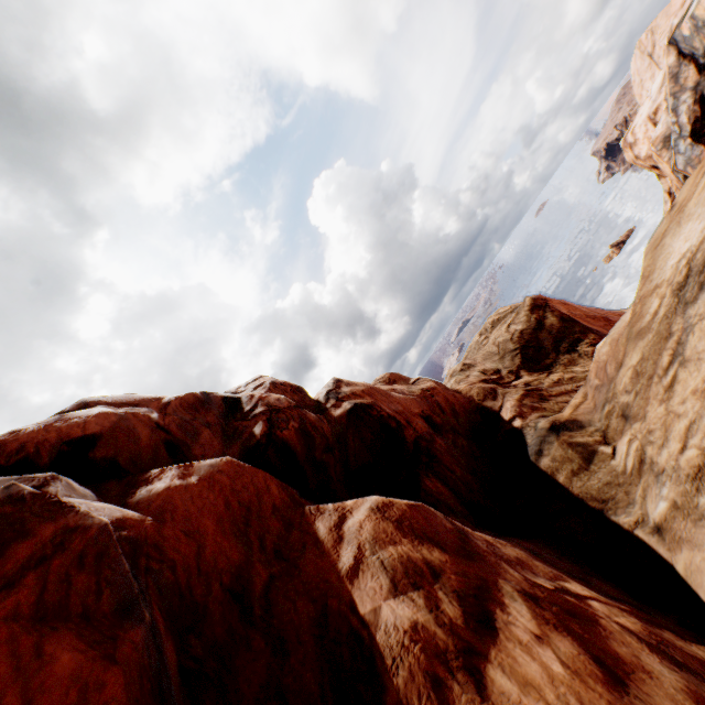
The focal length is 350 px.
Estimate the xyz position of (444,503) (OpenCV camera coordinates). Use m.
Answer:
(2.30, 3.79, 8.83)

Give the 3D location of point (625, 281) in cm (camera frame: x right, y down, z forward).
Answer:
(6009, -1566, 7769)

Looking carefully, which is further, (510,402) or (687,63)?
(687,63)

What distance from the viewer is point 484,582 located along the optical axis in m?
4.34

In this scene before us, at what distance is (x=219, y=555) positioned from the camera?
4652mm

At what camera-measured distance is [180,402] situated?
8789 mm

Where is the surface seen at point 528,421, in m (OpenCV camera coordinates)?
(5.86, 2.30, 11.76)

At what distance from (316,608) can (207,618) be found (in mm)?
1262

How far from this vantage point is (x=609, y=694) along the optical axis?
3.04m

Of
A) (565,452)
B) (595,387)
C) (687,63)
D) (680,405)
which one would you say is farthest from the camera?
(687,63)

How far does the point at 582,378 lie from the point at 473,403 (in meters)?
4.18

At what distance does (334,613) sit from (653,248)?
10.1 m

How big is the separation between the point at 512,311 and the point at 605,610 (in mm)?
19304

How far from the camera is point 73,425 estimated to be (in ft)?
20.5

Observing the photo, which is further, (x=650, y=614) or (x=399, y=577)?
(x=650, y=614)

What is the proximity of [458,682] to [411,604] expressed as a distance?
35.7 inches

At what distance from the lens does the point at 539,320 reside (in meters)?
17.1

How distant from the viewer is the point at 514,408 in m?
12.8

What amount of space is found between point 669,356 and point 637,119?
119ft

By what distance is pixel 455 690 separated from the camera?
3.07m

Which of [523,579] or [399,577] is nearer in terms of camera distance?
[399,577]

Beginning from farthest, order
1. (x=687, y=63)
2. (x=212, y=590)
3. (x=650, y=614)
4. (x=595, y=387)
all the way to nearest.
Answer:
1. (x=687, y=63)
2. (x=595, y=387)
3. (x=650, y=614)
4. (x=212, y=590)

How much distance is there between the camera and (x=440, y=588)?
422cm
